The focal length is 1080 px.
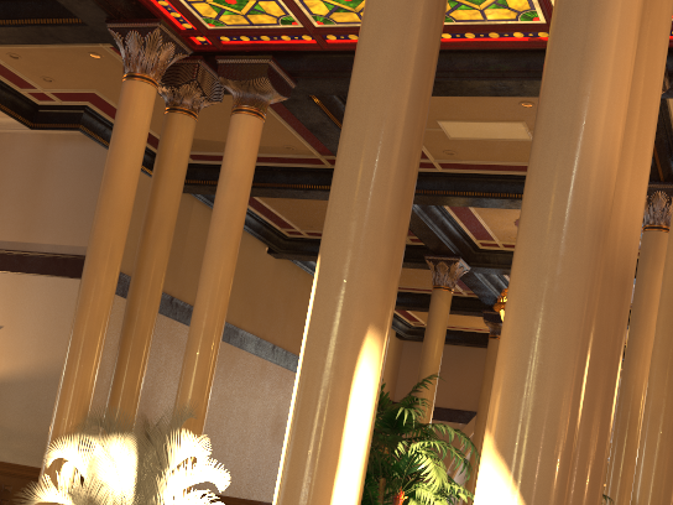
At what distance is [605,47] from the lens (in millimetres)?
4206

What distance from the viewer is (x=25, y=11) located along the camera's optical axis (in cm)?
1186

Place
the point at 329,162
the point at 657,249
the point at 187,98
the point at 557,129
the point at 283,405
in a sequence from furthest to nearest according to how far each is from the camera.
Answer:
the point at 283,405
the point at 329,162
the point at 657,249
the point at 187,98
the point at 557,129

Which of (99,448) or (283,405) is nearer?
(99,448)

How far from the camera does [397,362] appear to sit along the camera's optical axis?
27.4m

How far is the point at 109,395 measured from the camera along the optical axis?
11.2m

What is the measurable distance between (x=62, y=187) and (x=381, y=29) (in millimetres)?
11941

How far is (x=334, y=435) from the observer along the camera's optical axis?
13.7 feet

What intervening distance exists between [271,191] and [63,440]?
6739 mm

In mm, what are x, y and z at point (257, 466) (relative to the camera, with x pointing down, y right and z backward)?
(4134, -1446, -20570)

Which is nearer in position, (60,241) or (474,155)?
(474,155)

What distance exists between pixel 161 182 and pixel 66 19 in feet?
6.31

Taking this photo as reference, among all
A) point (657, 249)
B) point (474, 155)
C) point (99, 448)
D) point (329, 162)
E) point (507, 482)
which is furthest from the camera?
point (329, 162)

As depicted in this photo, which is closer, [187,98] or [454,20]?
[454,20]

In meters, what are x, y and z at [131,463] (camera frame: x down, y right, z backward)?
(2.07, -1.97, -10.44)

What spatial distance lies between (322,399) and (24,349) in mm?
11894

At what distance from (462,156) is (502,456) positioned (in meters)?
10.7

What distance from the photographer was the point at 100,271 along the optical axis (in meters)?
10.7

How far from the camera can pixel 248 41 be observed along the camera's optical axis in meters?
11.9

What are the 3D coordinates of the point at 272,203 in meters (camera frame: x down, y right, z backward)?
(-0.78, -1.04, -18.09)

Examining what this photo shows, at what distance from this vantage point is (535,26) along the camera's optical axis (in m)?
10.4

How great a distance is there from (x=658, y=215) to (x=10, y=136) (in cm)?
945

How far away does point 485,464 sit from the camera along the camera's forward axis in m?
3.95
